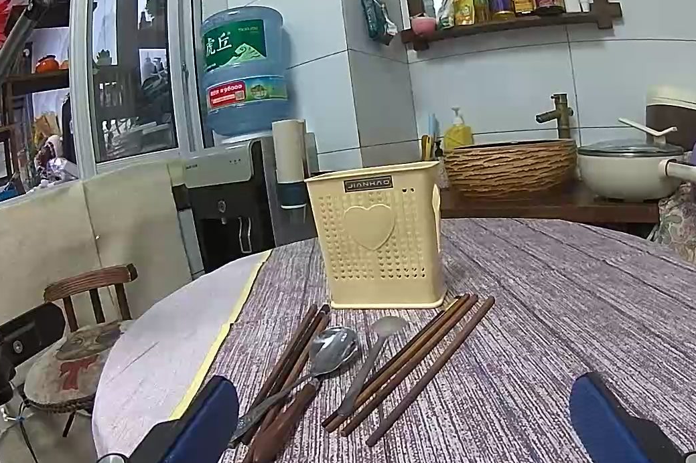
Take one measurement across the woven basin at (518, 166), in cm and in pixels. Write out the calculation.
Actual span ≈ 12.7 cm
Edge pixels: (509, 143), (512, 194)
Span in pixels = √((512 - 509)² + (194 - 143)²) = 51 px
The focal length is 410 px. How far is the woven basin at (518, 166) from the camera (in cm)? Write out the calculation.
Distance from the camera = focal length · actual span / span in pixels = 410 · 12.7 / 51 = 102.1 cm
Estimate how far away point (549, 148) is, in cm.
95.2
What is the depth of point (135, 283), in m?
1.00
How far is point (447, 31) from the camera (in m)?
1.24
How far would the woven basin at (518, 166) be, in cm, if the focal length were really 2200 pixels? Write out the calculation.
Distance from the camera = focal length · actual span / span in pixels = 2200 · 12.7 / 51 = 547.8 cm
